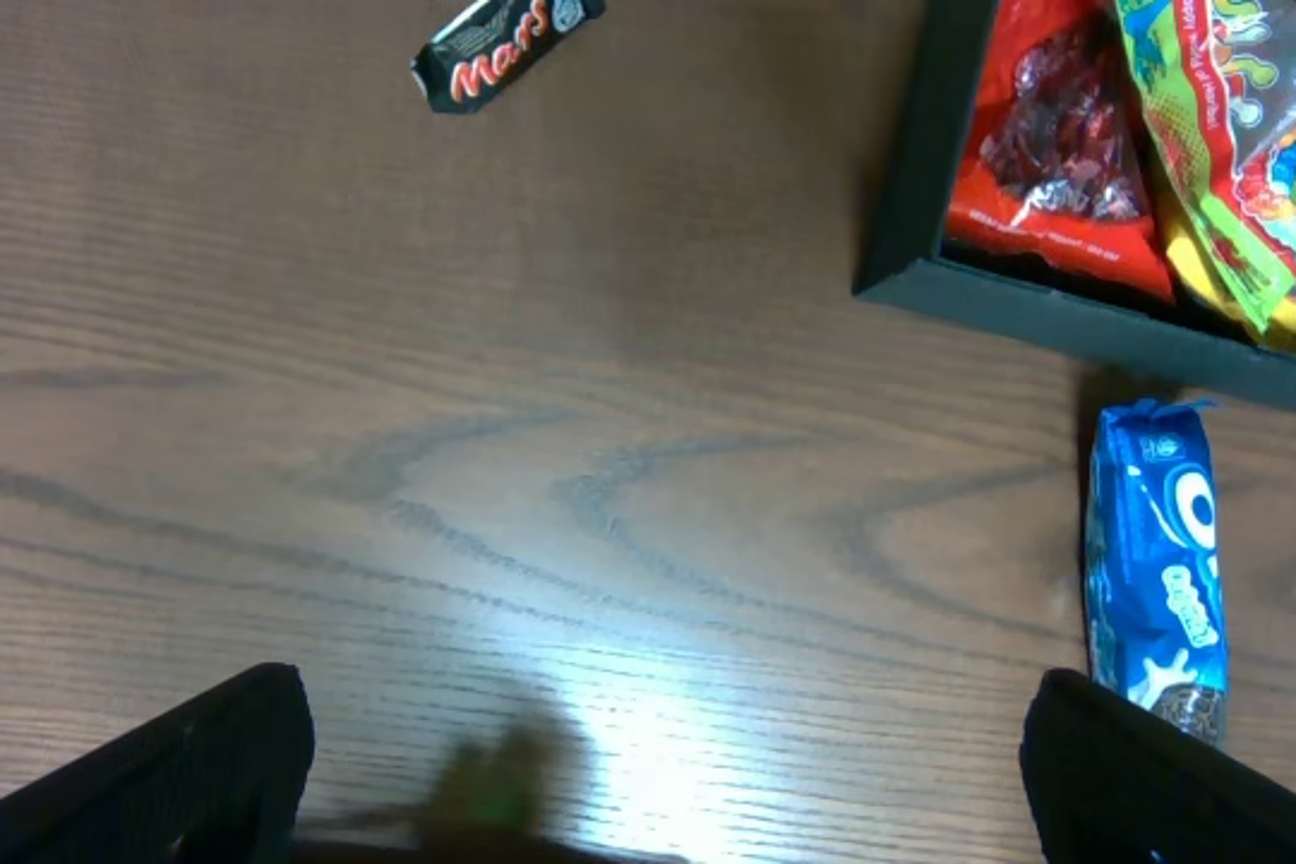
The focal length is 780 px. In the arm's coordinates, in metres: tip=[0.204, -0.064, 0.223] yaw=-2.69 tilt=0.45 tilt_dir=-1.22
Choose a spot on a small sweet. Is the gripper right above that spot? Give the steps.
Small sweet: pixel (488, 51)
Going straight down, the gripper lands at: (631, 509)
Offset right in the image ≈ -0.057 m
Offset up in the image ≈ 0.180 m
Image right, in the arm's axes = (cos(yaw), sin(yaw)) = (cos(-2.69), sin(-2.69)) = (-0.900, -0.436)
Image up, in the arm's axes = (-sin(yaw), cos(yaw)) = (0.436, -0.900)
Move = offset right · image right + offset up · image up = -0.057 · (-0.900, -0.436) + 0.180 · (0.436, -0.900) = (0.130, -0.137) m
New position = tip + move = (0.204, -0.064) + (0.130, -0.137) = (0.334, -0.201) m
Distance to move = √(0.130² + (-0.137)²) = 0.189 m
Lined up (within 0.02 m)? 0.189 ≥ 0.02, so no
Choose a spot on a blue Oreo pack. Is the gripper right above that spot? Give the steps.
Blue Oreo pack: pixel (1153, 572)
Going straight down, the gripper lands at: (631, 509)
Offset right in the image ≈ 0.202 m
Offset up in the image ≈ -0.019 m
Image right, in the arm's axes = (cos(yaw), sin(yaw)) = (cos(-2.69), sin(-2.69)) = (-0.900, -0.436)
Image up, in the arm's axes = (-sin(yaw), cos(yaw)) = (0.436, -0.900)
Move = offset right · image right + offset up · image up = 0.202 · (-0.900, -0.436) + (-0.019) · (0.436, -0.900) = (-0.190, -0.071) m
New position = tip + move = (0.204, -0.064) + (-0.190, -0.071) = (0.014, -0.135) m
Distance to move = √((-0.190)² + (-0.071)²) = 0.203 m
Lined up (within 0.02 m)? 0.203 ≥ 0.02, so no
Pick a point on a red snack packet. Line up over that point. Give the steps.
Red snack packet: pixel (1052, 202)
Going straight down, the gripper lands at: (631, 509)
Offset right in the image ≈ 0.156 m
Offset up in the image ≈ 0.121 m
Image right, in the arm's axes = (cos(yaw), sin(yaw)) = (cos(-2.69), sin(-2.69)) = (-0.900, -0.436)
Image up, in the arm's axes = (-sin(yaw), cos(yaw)) = (0.436, -0.900)
Move = offset right · image right + offset up · image up = 0.156 · (-0.900, -0.436) + 0.121 · (0.436, -0.900) = (-0.088, -0.177) m
New position = tip + move = (0.204, -0.064) + (-0.088, -0.177) = (0.116, -0.241) m
Distance to move = √((-0.088)² + (-0.177)²) = 0.198 m
Lined up before the move (within 0.02 m)? 0.198 ≥ 0.02, so no
